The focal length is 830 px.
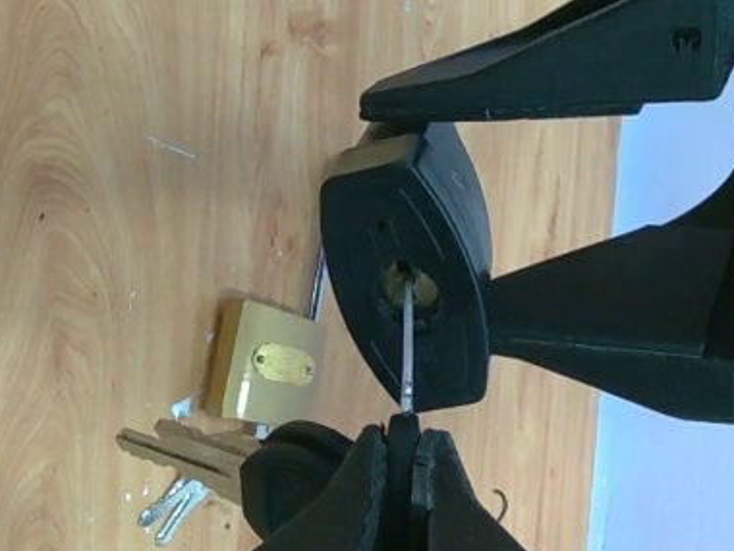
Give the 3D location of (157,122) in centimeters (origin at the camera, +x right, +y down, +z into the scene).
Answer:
(-7.1, -5.2, 29.9)

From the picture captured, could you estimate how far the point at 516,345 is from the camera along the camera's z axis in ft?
0.656

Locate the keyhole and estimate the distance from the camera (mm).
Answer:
(400, 281), 177 mm

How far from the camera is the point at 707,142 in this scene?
69.1 cm

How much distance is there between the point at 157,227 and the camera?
0.984 feet

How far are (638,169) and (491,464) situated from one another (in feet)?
1.075

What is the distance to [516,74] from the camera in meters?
0.167

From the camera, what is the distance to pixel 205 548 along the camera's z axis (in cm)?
32.3

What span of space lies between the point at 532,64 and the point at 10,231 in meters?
0.166

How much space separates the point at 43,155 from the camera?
10.36 inches

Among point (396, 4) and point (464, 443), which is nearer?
point (396, 4)

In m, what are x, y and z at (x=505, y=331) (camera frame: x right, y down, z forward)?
(0.034, 0.014, 0.201)

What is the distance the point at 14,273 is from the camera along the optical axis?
256mm

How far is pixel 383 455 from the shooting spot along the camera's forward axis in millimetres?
122

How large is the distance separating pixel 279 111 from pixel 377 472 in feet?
0.842

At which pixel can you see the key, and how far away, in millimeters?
(408,360), 171 millimeters

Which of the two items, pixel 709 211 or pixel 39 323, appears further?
pixel 39 323

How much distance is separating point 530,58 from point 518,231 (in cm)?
38.9

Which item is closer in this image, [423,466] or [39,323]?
[423,466]
